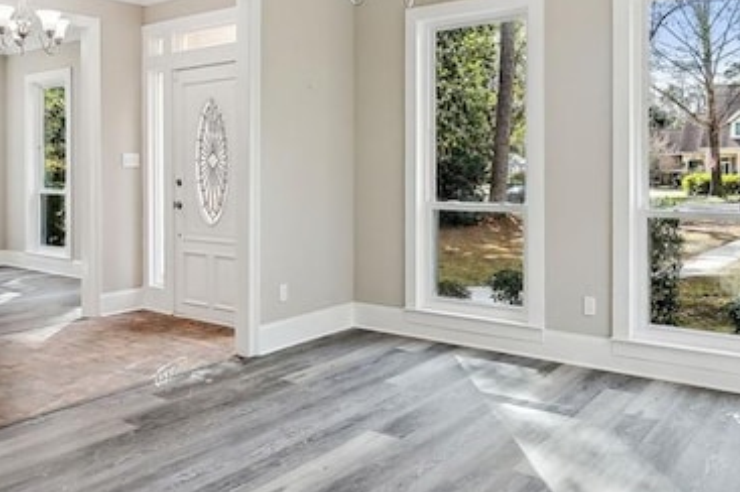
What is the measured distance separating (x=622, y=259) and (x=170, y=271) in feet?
13.0

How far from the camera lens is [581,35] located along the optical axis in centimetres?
434

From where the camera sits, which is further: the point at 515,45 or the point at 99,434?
the point at 515,45

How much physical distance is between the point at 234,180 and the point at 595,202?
270 cm

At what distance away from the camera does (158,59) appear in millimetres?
6318

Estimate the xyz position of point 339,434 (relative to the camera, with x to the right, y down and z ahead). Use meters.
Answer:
(-0.14, 0.92, 3.45)

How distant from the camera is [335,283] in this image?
18.2ft

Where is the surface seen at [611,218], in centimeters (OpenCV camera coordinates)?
(155, -18, 432)

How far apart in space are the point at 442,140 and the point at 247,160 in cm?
149

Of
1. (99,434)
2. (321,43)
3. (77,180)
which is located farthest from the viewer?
(77,180)

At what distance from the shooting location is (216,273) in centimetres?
596

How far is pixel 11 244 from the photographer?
9.48m

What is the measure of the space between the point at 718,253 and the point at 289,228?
9.52 ft

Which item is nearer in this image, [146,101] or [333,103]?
[333,103]

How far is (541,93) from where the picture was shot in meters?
4.55

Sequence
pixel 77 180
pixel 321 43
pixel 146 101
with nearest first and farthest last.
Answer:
pixel 321 43 → pixel 146 101 → pixel 77 180

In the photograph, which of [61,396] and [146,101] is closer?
[61,396]

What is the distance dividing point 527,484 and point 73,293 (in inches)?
235

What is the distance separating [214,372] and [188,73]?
2898 millimetres

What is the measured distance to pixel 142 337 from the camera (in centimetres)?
546

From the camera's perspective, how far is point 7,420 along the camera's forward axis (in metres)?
3.69

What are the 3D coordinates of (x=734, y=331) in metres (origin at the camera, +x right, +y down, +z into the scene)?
(2.19, 0.51, 4.06)

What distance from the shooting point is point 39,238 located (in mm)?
9150
